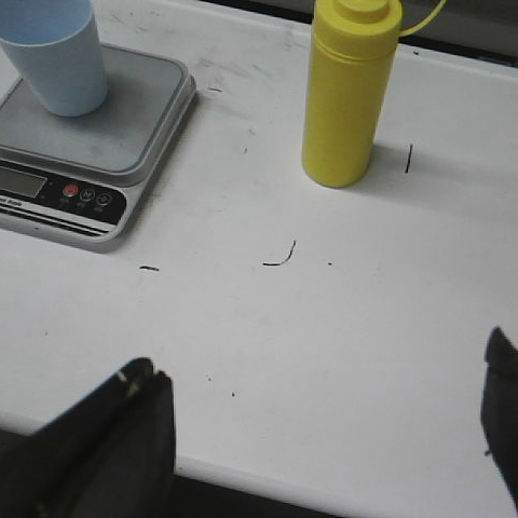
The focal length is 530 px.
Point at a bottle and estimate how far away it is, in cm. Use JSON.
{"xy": [354, 31], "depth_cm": 35.1}
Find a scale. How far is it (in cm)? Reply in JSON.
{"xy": [66, 180], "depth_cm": 44.7}
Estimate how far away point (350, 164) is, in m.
0.457
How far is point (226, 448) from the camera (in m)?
0.368
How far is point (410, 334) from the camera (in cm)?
42.5
